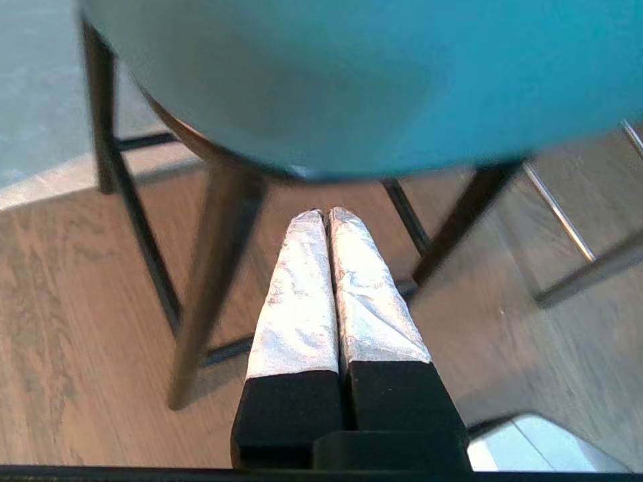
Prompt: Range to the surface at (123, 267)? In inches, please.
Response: 27.2 inches

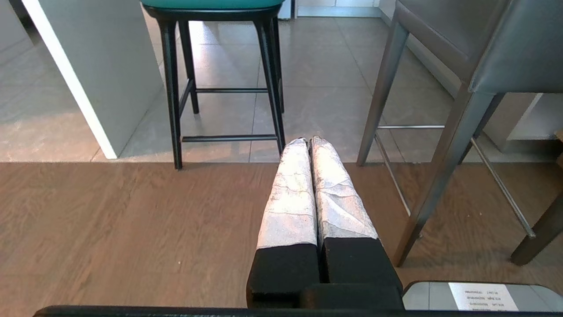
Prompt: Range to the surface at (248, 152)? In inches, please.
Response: 45.8 inches

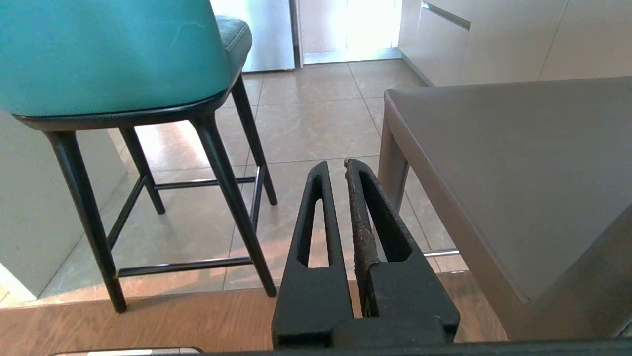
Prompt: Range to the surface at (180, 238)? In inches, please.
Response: 41.1 inches

